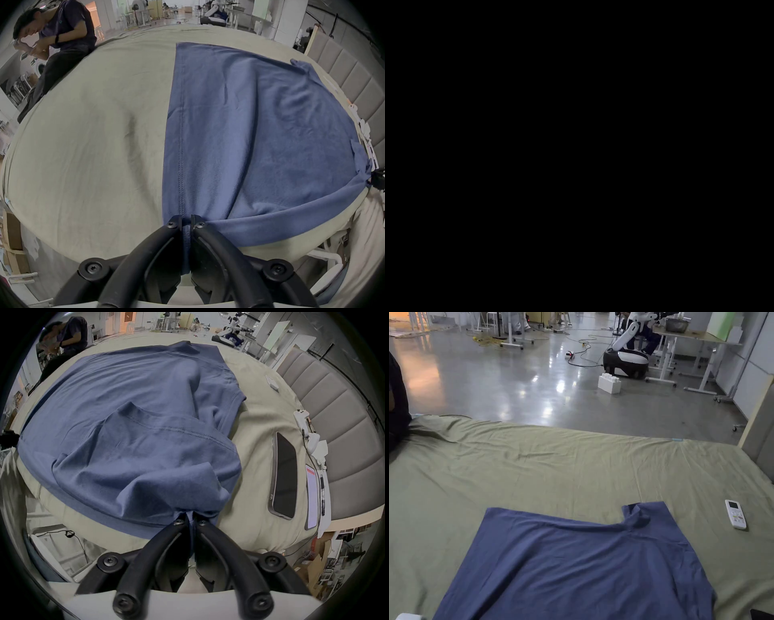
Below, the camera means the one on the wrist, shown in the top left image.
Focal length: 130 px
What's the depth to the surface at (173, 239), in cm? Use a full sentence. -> Measured from the camera, the surface at (173, 239) is 7.2 cm away.
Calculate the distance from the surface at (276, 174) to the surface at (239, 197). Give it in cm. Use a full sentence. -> Taking depth into account, the surface at (276, 174) and the surface at (239, 197) are 5.8 cm apart.
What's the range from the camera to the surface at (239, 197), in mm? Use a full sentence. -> From the lens, the surface at (239, 197) is about 116 mm away.
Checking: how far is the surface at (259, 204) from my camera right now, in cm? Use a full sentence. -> The surface at (259, 204) has a depth from the camera of 11.2 cm.
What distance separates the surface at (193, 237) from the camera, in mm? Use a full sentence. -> Looking through the camera, the surface at (193, 237) is about 79 mm away.
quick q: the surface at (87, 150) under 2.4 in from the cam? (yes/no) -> no
